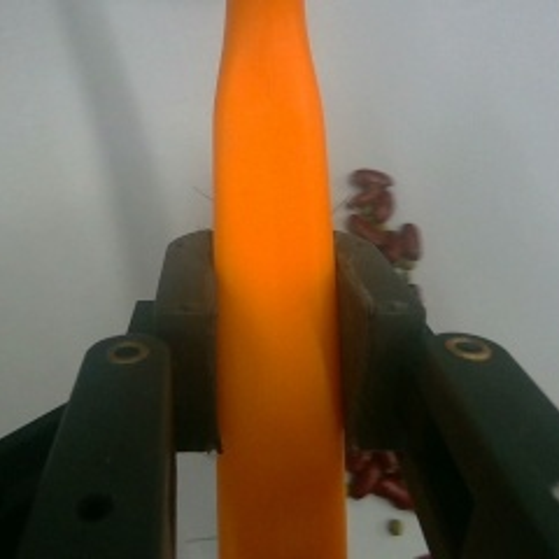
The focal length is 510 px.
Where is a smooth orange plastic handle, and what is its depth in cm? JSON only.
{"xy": [280, 464], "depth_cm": 7.9}
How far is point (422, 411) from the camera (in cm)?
7.2
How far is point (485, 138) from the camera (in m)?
0.211
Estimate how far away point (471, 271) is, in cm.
19.5
